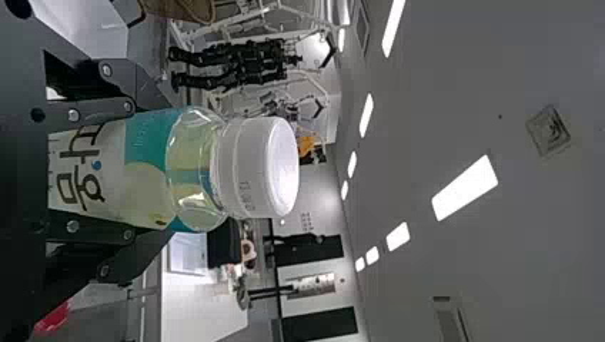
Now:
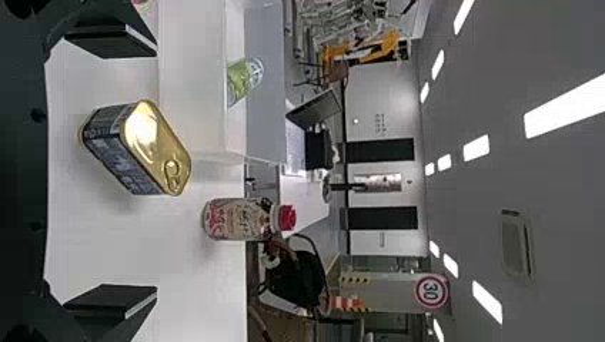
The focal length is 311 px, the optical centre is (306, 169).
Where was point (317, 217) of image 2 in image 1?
[229, 330]
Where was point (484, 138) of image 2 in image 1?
[403, 226]
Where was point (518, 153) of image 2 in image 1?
[435, 236]
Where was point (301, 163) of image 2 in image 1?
[202, 257]
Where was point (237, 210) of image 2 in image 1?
out of view
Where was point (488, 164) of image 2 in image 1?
[411, 251]
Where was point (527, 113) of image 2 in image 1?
[433, 197]
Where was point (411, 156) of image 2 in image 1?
[341, 253]
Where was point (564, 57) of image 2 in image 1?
[450, 147]
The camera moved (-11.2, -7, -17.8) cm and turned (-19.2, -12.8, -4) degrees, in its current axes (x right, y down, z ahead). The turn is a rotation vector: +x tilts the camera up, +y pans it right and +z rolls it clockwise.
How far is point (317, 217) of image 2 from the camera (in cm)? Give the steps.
In image 1: (229, 330)
Lens distortion: small
Without the rotation = (229, 330) rotated by (19.2, 12.8, 4) degrees = (298, 208)
Disparity in x = 298 - 317 = -19 px
Pixels from centre = 298 - 306 = -8 px
Depth = (focal length × move right - pixels from centre × move ahead) / disparity = (311 × (-11.2) - (-8) × (-17.8)) / (-19) = (-3483.2 - 142.4) / (-19) = -3625.6 / (-19) = 190.8 cm
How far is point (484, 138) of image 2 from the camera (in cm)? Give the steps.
In image 1: (403, 226)
Lens distortion: small
Without the rotation = (403, 226) rotated by (19.2, 12.8, 4) degrees = (485, 131)
Disparity in y = 131 - 138 = -7 px, too small to triangulate
Depth by eye ≈ 439.9 cm
